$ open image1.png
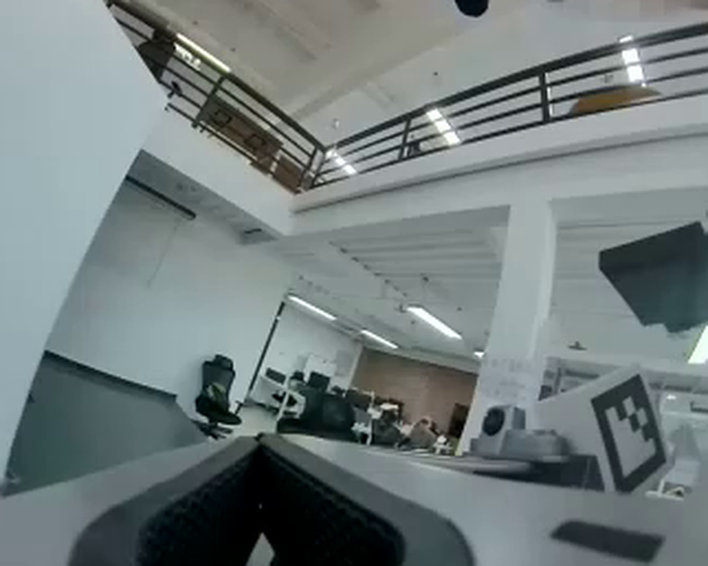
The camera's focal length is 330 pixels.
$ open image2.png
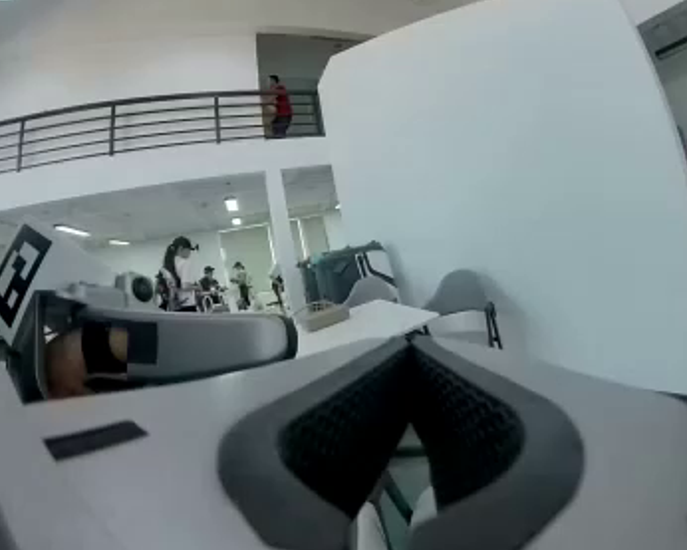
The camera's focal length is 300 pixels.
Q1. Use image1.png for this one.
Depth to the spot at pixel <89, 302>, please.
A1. About 285 centimeters from the camera.

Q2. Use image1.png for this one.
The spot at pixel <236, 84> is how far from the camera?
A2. 302 centimeters or so.

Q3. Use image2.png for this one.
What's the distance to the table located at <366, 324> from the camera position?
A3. Somewhere near 145 centimeters.

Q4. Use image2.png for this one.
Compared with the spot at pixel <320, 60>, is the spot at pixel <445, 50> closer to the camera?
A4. yes

